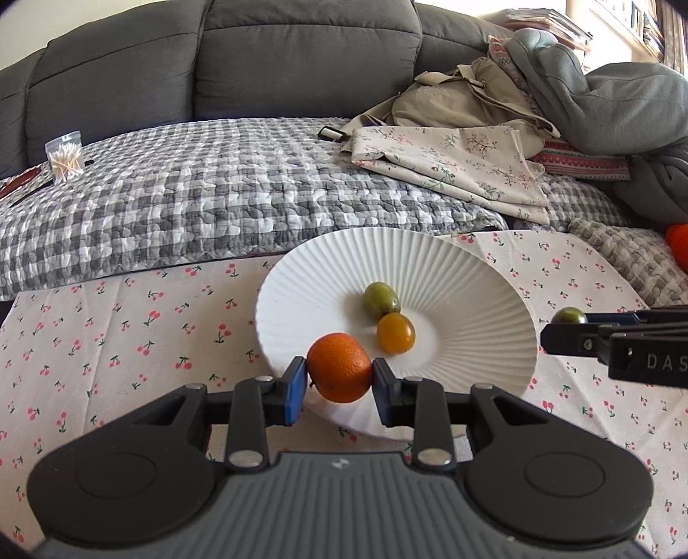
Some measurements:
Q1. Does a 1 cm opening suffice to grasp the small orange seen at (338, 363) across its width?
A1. nope

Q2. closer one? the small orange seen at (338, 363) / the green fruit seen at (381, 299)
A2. the small orange

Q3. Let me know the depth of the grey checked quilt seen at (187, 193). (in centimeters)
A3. roughly 32.1 cm

